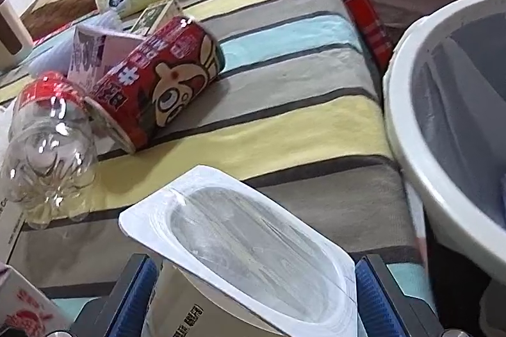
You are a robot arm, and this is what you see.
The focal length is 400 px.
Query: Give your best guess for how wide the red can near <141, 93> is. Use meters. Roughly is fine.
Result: 0.05 m wide.
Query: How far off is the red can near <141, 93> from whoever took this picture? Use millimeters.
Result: The camera is 216 mm from the red can near <141, 93>.
